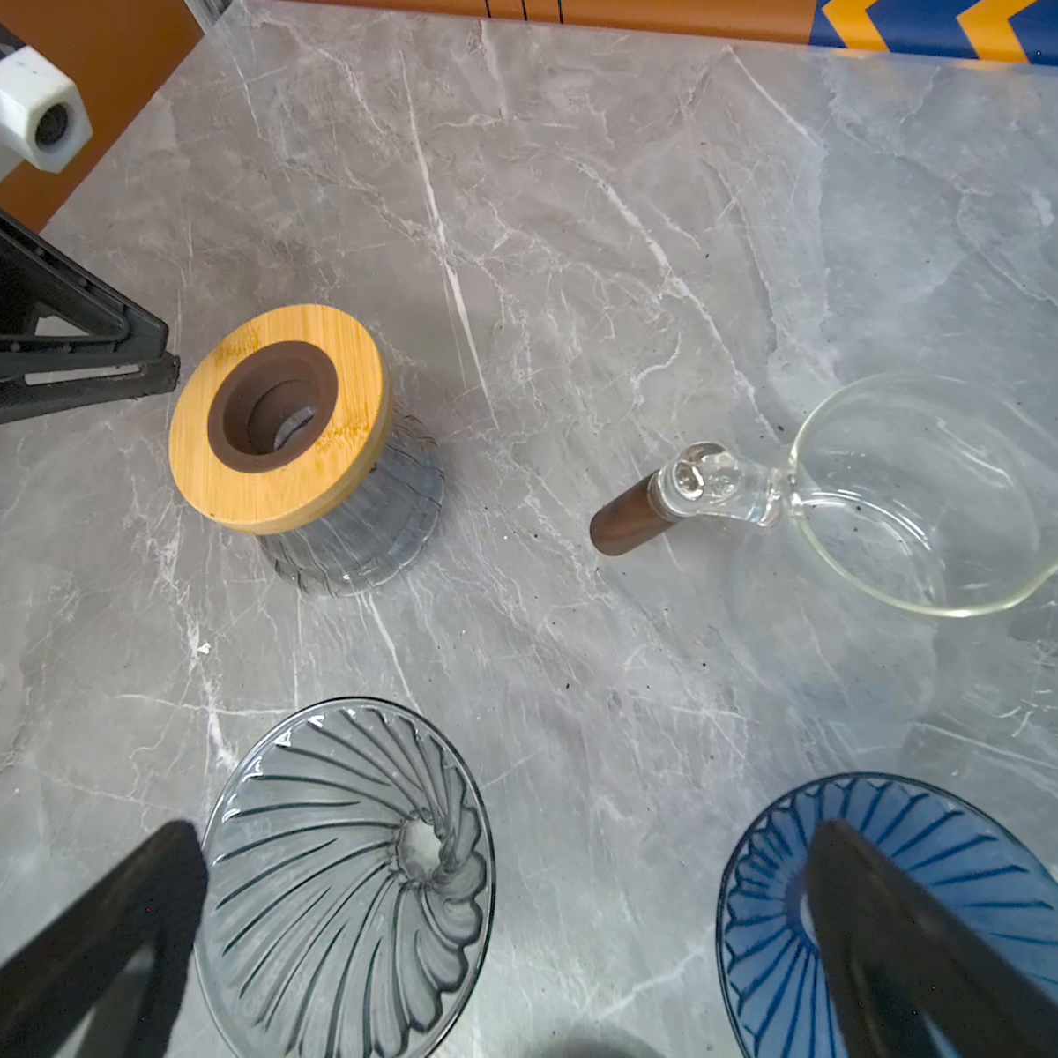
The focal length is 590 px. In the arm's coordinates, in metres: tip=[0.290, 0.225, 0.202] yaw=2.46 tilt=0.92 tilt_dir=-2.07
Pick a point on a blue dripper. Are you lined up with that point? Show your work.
Blue dripper: pixel (1002, 904)
Going straight down, the gripper lands at: (609, 817)
Offset right in the image ≈ 0.116 m
Offset up in the image ≈ -0.019 m
Image right, in the arm's axes = (cos(yaw), sin(yaw)) = (cos(2.46), sin(2.46)) = (-0.777, 0.630)
Image up, in the arm's axes = (-sin(yaw), cos(yaw)) = (-0.630, -0.777)
Move = offset right * image right + offset up * image up = 0.116 * (-0.777, 0.630) + (-0.019) * (-0.630, -0.777) = (-0.078, 0.088) m
Target = tip + move = (0.290, 0.225) + (-0.078, 0.088) = (0.212, 0.313) m
Distance to move = sqrt((-0.078)^2 + 0.088^2) = 0.118 m
Lined up (within 0.02 m)? 0.118 >= 0.02, so no
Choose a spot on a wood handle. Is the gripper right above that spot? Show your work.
Wood handle: pixel (635, 517)
Going straight down, the gripper lands at: (609, 817)
Offset right in the image ≈ 0.024 m
Offset up in the image ≈ 0.101 m
Image right, in the arm's axes = (cos(yaw), sin(yaw)) = (cos(2.46), sin(2.46)) = (-0.777, 0.630)
Image up, in the arm's axes = (-sin(yaw), cos(yaw)) = (-0.630, -0.777)
Move = offset right * image right + offset up * image up = 0.024 * (-0.777, 0.630) + 0.101 * (-0.630, -0.777) = (-0.082, -0.063) m
Target = tip + move = (0.290, 0.225) + (-0.082, -0.063) = (0.208, 0.162) m
Distance to move = sqrt((-0.082)^2 + (-0.063)^2) = 0.103 m
Lined up (within 0.02 m)? 0.103 >= 0.02, so no
